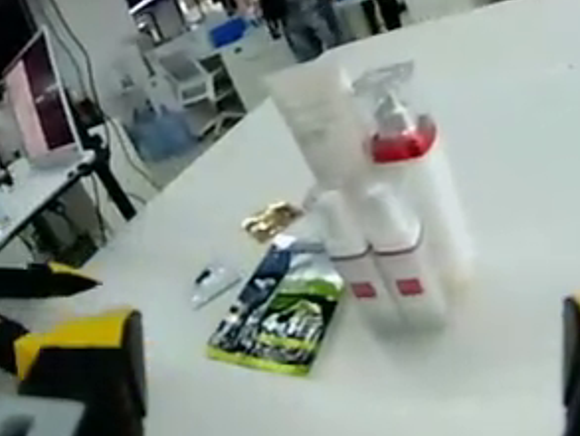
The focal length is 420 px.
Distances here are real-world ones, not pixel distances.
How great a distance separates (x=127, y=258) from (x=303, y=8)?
2126mm

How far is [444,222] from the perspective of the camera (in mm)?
252

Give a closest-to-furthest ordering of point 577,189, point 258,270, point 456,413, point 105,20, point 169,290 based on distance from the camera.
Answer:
1. point 456,413
2. point 577,189
3. point 258,270
4. point 169,290
5. point 105,20

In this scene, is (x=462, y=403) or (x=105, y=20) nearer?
(x=462, y=403)

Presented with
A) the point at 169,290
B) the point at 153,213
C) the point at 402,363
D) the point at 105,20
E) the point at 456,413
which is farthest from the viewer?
the point at 105,20

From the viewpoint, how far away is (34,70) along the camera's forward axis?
0.670 meters

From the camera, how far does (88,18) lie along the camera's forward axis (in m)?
3.940

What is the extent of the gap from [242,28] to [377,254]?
10.996 ft

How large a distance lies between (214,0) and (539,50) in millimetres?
4840

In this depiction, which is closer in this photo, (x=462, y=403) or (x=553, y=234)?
(x=462, y=403)

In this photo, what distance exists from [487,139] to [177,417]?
1.380ft

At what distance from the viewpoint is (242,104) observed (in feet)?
11.581

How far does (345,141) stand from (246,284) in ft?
0.687

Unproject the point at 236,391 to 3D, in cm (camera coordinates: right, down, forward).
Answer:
(-4.5, 13.7, 30.6)

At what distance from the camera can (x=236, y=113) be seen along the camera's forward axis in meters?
3.600

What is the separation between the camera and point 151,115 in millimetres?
3914

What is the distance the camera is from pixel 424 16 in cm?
211.0

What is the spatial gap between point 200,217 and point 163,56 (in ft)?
11.046

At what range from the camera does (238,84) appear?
10.228 ft

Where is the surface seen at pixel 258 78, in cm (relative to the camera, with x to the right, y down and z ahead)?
(-25.4, -103.9, 300.6)

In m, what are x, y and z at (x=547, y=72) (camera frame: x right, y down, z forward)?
(0.364, -0.194, 0.480)

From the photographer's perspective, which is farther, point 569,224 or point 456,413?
point 569,224

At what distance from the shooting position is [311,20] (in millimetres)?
2293
